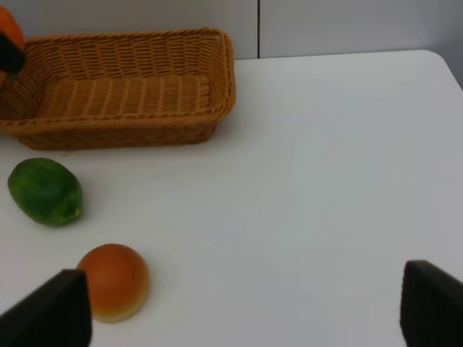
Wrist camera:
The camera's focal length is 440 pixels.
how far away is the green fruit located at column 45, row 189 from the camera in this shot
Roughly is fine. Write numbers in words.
Forty-four centimetres
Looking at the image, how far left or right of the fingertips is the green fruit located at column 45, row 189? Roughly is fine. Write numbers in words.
Left: eighteen centimetres
